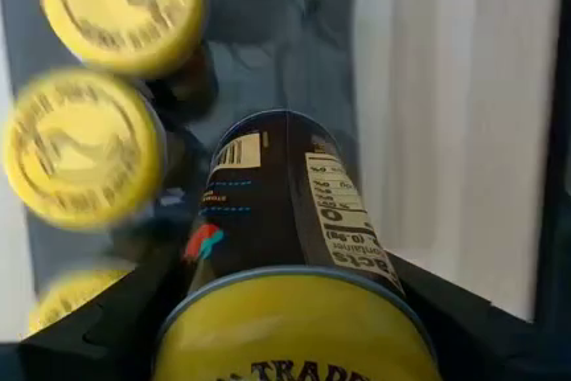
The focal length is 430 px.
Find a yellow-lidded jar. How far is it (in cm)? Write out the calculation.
Pixel: (82, 135)
Edges: (5, 131), (162, 170)
Size in the image = √((162 - 5)² + (170 - 131)²) = 162 px
Actual size ≈ 4.9 cm
Distance = focal length × actual size / size in the image = 430 × 4.9 / 162 = 13.0 cm
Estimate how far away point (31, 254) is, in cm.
24.7
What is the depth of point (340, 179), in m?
0.104
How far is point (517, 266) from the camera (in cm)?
25.2
